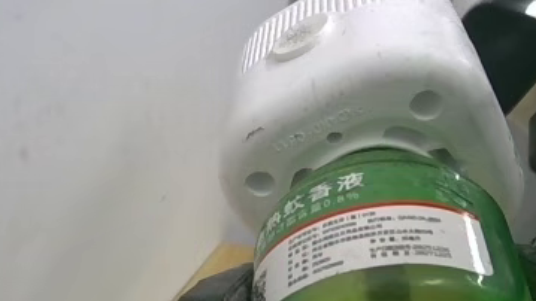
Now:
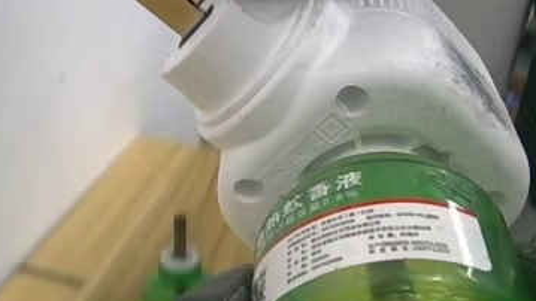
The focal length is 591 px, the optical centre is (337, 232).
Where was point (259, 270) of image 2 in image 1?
on the gripper
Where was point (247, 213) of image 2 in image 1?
moved
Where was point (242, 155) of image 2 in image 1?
moved
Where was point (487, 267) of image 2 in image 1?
on the gripper
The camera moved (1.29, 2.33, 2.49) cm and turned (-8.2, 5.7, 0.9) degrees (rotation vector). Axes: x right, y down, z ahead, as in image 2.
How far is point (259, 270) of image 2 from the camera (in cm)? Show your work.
Same point in image 1: it moves with the camera, so can't triangulate
Estimated depth: about 8.6 cm
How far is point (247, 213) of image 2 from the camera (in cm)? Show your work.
Same point in image 1: it moved, so can't triangulate
Estimated depth: about 10.6 cm
